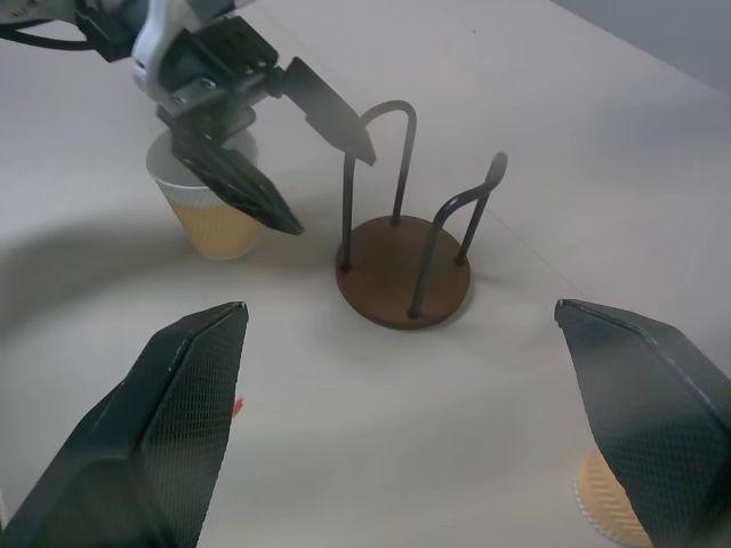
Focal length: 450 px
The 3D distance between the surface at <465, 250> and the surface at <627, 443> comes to 28.2 centimeters.
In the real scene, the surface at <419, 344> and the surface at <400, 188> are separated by 13.5 centimeters, point to point.
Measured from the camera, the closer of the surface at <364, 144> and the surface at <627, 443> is the surface at <627, 443>.
